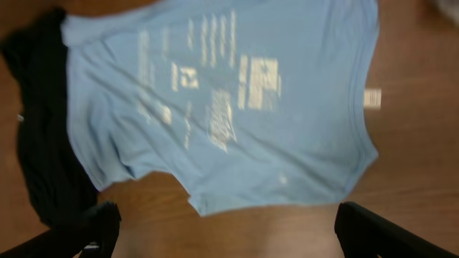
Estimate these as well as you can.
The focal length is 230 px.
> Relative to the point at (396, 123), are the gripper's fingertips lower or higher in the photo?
lower
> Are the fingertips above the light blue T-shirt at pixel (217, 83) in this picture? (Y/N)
N
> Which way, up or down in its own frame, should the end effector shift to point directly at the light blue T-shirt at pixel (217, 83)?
down
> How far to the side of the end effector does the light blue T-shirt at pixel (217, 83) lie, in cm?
left by 2.2
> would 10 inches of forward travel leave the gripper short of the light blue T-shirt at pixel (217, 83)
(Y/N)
Y
